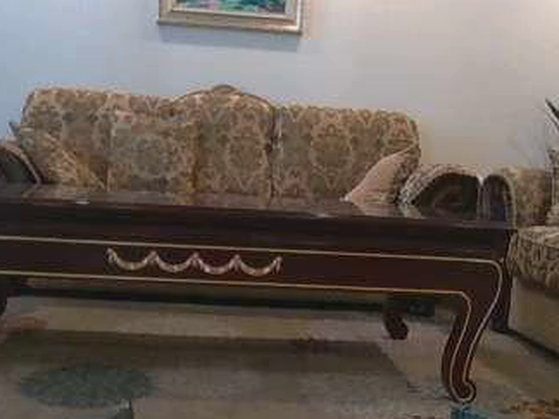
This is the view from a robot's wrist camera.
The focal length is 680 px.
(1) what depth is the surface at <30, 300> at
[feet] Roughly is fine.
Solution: about 9 ft
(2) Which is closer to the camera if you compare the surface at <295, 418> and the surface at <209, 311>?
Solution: the surface at <295, 418>
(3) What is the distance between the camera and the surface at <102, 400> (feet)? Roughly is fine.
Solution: about 6 ft
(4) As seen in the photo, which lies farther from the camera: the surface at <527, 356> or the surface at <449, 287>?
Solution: the surface at <527, 356>
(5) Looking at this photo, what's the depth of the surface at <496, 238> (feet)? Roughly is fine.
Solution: about 6 ft
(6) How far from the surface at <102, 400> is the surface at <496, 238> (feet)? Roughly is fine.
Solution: about 4 ft
